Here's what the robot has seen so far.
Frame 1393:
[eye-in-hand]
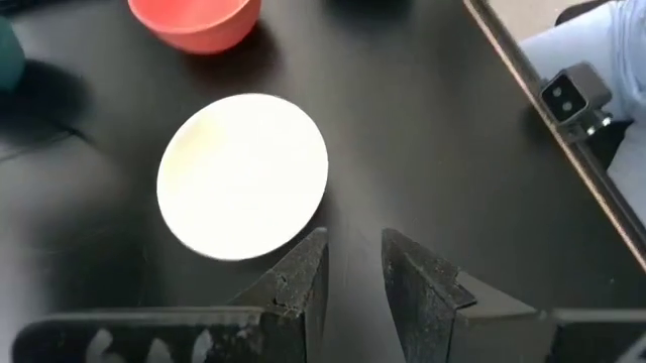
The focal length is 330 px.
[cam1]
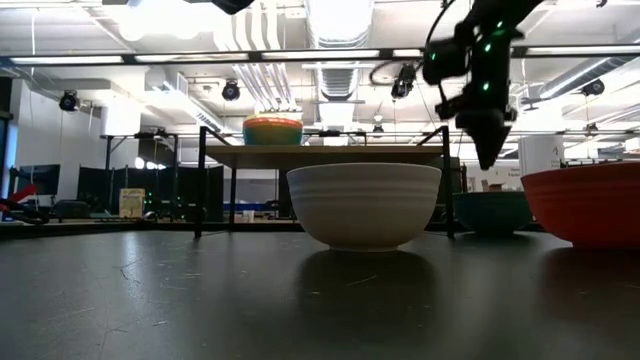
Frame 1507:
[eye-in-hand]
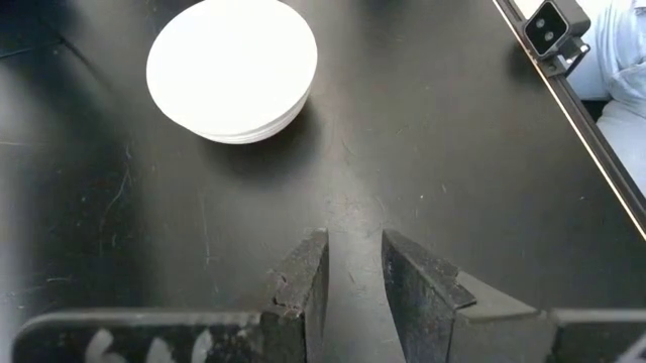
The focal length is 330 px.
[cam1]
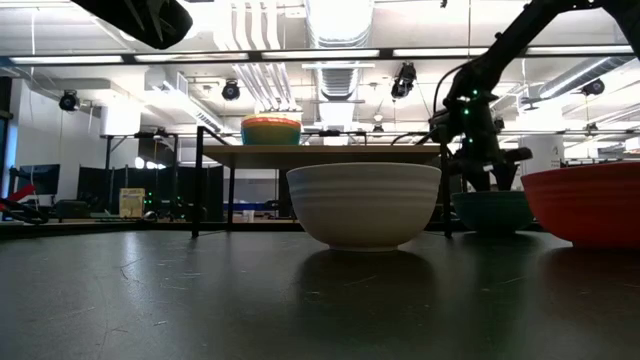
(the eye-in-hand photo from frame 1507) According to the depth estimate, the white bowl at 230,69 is three hundred three millimetres from the camera.
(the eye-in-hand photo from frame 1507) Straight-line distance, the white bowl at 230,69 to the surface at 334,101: one hundred eleven millimetres.
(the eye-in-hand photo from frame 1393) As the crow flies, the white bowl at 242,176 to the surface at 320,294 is two hundred thirty-four millimetres.
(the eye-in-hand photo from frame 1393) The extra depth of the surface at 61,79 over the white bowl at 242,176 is one hundred fourteen millimetres.
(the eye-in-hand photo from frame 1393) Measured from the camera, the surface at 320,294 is eighty millimetres away.
